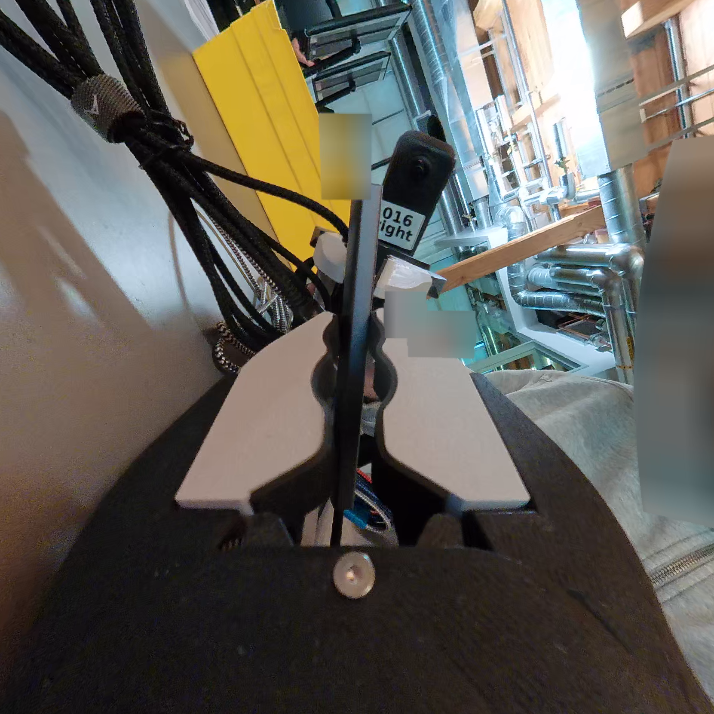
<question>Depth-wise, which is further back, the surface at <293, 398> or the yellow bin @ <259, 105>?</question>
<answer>The yellow bin @ <259, 105>.</answer>
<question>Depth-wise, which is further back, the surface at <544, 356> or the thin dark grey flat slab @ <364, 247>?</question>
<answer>The surface at <544, 356>.</answer>
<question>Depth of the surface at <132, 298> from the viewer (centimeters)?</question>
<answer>About 12.7 cm.</answer>
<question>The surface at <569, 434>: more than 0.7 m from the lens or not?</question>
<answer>No</answer>
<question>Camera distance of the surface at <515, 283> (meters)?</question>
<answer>Roughly 4.068 m.</answer>
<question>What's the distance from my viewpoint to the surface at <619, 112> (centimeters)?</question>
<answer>Approximately 214.5 cm.</answer>
